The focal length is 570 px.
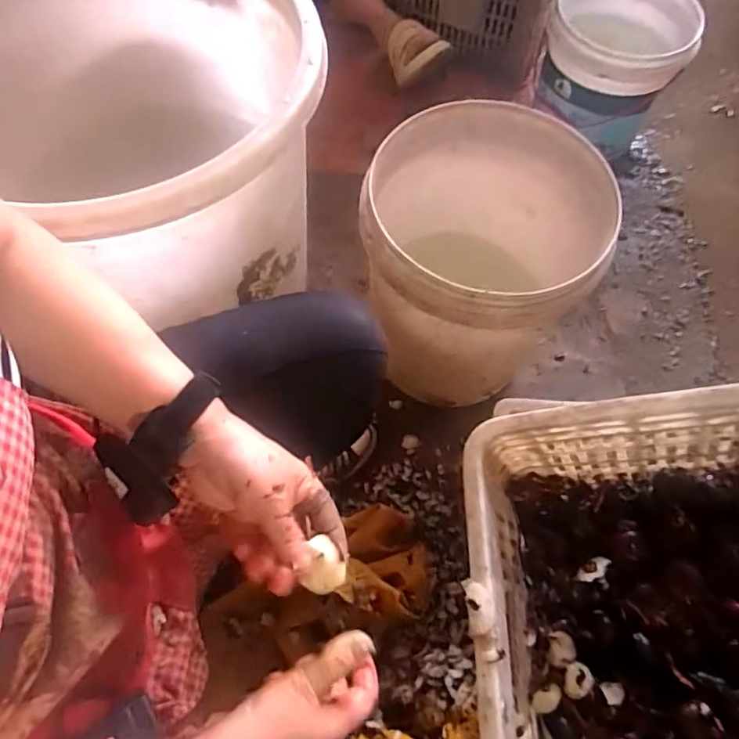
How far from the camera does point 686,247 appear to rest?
1.13m

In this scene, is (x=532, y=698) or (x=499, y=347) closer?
(x=532, y=698)

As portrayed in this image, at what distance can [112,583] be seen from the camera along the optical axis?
40.4 centimetres

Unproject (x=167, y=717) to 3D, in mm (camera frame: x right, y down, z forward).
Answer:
(-158, 273, 446)

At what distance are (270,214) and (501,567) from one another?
17.14 inches

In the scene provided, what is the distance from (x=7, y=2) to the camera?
677 mm

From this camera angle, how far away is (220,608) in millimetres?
765

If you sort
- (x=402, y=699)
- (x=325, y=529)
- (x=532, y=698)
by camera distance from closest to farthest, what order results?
(x=325, y=529) → (x=532, y=698) → (x=402, y=699)

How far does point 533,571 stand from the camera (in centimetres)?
55.9

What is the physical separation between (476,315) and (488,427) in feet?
0.61

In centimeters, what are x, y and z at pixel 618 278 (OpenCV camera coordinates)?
(47.2, -17.3, 107.9)

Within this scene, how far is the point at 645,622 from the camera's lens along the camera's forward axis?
522mm

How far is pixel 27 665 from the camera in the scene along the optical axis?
0.34 metres

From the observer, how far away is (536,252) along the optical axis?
36.91 inches

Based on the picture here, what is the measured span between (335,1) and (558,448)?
114.9 centimetres

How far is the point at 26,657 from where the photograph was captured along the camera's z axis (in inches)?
13.48

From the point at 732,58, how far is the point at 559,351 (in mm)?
1004

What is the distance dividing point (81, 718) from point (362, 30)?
1425 mm

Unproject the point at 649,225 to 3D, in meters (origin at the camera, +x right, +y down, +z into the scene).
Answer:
(0.560, -0.287, 1.137)

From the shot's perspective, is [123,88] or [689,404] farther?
[123,88]

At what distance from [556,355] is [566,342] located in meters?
0.03

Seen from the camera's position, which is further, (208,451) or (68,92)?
(68,92)

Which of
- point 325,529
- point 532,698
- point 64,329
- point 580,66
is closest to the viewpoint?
point 64,329
